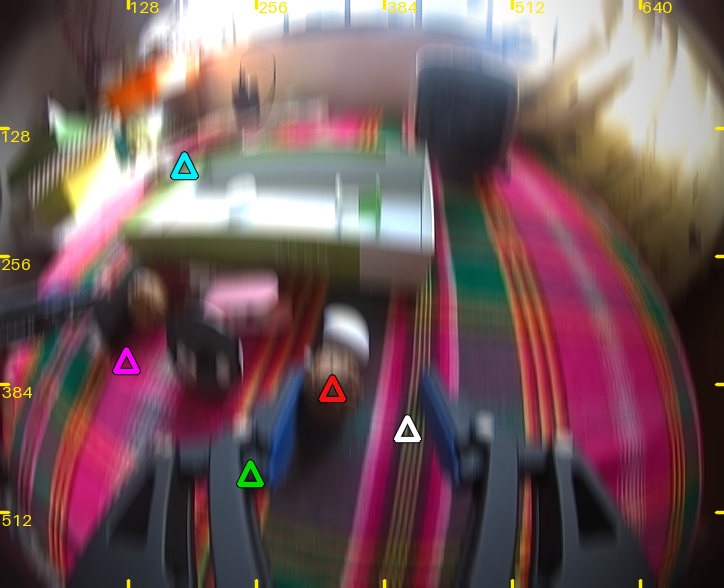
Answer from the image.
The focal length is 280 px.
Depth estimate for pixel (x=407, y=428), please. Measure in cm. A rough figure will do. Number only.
11
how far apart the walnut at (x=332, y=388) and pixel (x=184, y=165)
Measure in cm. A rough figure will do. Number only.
38
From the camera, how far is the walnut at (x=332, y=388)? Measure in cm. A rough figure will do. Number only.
10
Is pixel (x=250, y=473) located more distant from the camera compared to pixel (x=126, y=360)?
No.
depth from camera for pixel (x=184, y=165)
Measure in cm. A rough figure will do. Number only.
30
